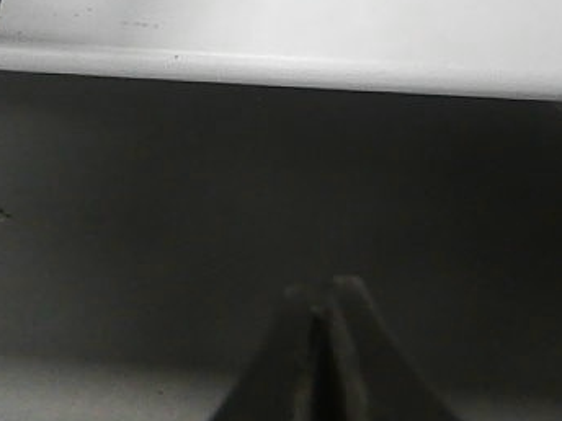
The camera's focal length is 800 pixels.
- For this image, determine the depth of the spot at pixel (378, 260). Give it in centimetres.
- Looks like 112.1 centimetres.
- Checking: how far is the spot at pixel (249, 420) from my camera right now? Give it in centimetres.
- 8.1 centimetres.
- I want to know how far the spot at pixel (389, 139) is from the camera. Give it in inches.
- Close to 46.1 inches.
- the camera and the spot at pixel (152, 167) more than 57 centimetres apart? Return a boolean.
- true
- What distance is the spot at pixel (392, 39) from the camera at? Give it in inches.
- 17.1 inches, roughly.
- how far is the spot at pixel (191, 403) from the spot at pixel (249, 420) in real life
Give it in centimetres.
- It's about 104.4 centimetres.
